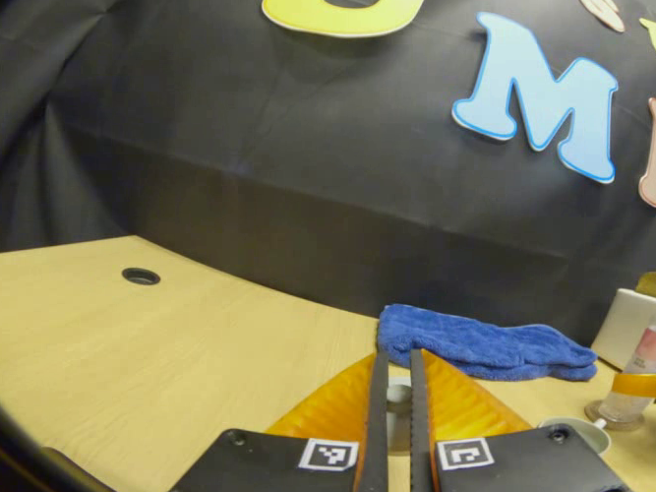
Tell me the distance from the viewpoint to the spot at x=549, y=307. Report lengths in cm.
roughly 49 cm
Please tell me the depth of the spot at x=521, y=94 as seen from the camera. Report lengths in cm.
roughly 43 cm
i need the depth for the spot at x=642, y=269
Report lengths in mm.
roughly 448 mm
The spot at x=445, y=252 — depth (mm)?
roughly 490 mm
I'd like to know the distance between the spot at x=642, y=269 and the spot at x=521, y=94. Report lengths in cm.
roughly 54 cm
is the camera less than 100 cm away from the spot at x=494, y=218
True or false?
true
